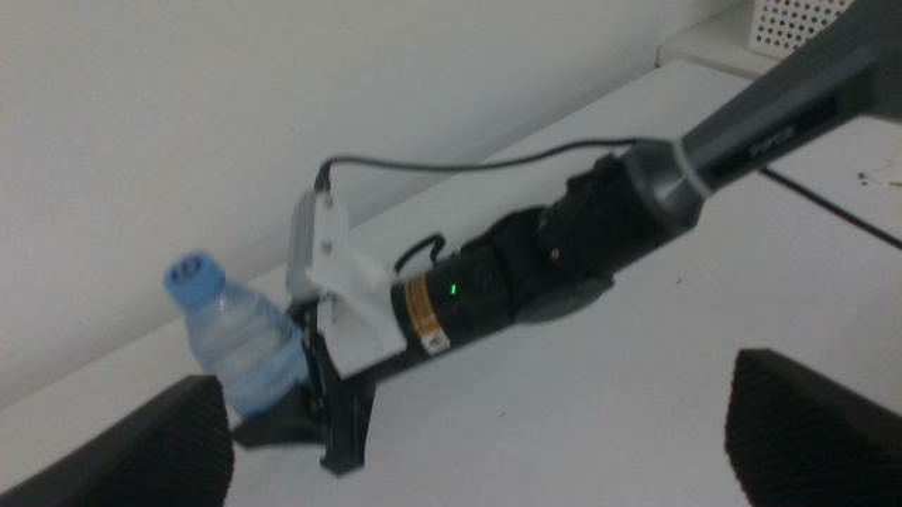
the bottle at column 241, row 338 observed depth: 37.3 centimeters
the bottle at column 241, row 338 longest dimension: 10.3 centimeters
